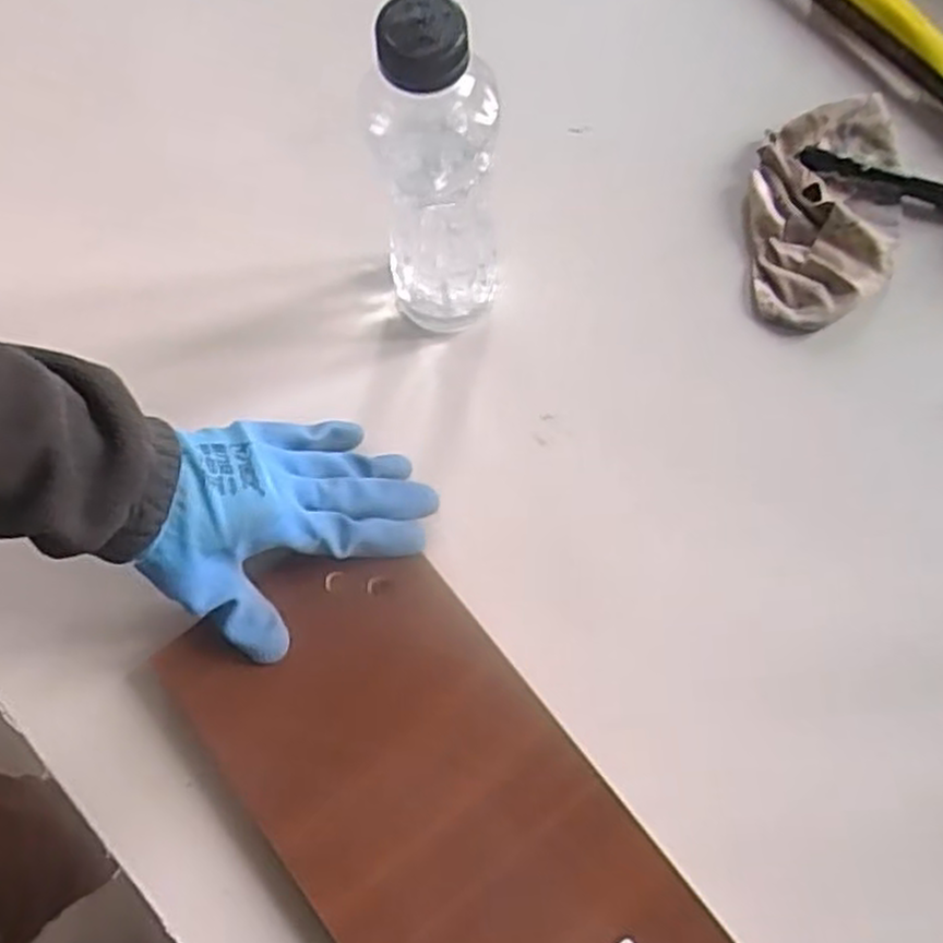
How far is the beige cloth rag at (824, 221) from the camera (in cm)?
57.0
